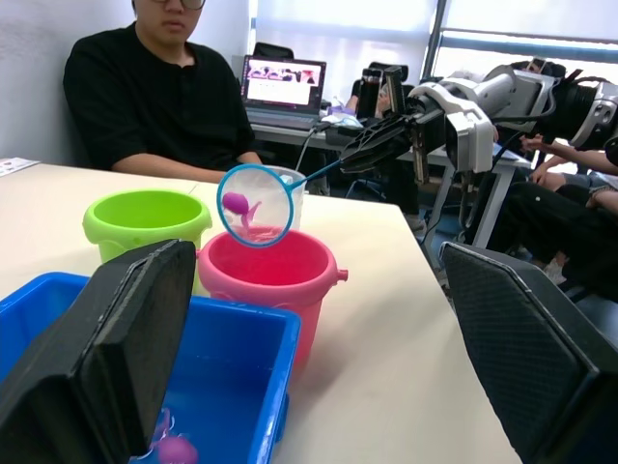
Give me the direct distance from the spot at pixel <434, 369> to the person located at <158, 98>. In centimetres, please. 89.7
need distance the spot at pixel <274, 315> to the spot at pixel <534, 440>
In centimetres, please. 21.9
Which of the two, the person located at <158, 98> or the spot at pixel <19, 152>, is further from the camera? person located at <158, 98>
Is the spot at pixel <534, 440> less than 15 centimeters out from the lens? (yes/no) yes
